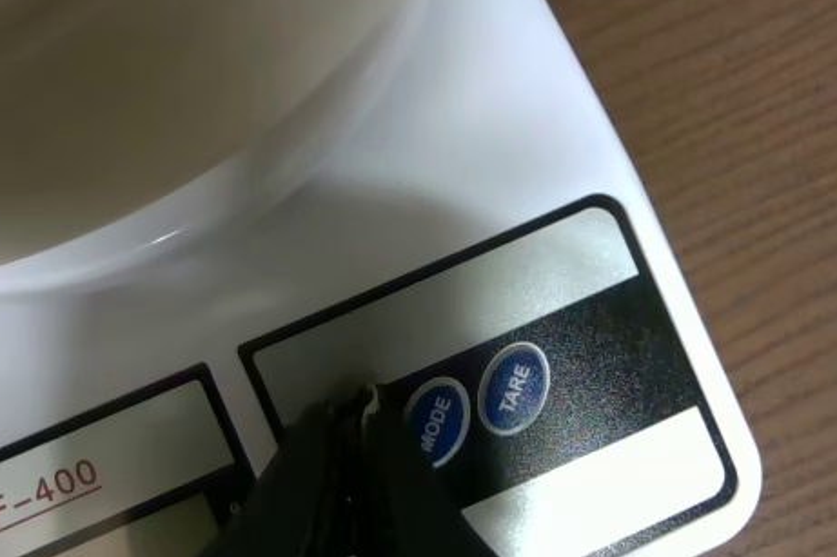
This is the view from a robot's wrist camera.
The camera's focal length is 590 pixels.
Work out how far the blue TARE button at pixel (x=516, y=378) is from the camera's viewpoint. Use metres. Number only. 0.097
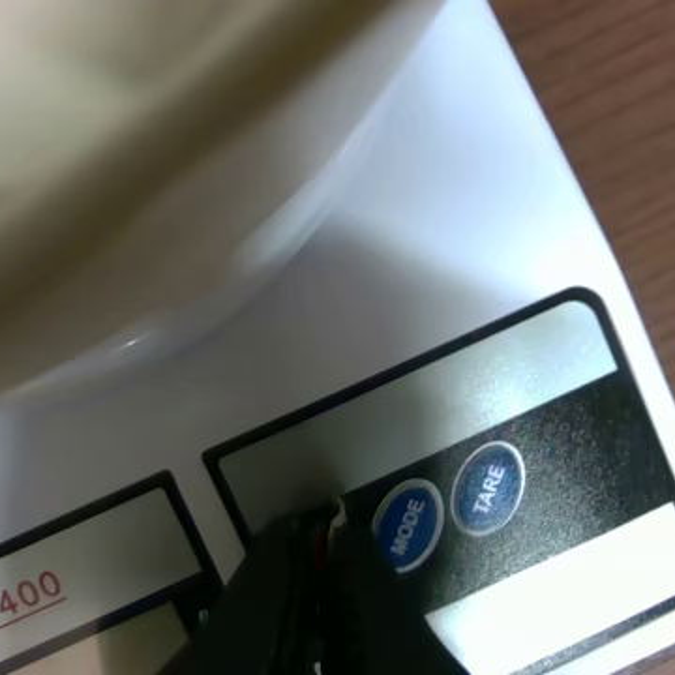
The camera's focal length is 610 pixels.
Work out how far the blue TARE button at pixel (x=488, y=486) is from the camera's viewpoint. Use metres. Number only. 0.098
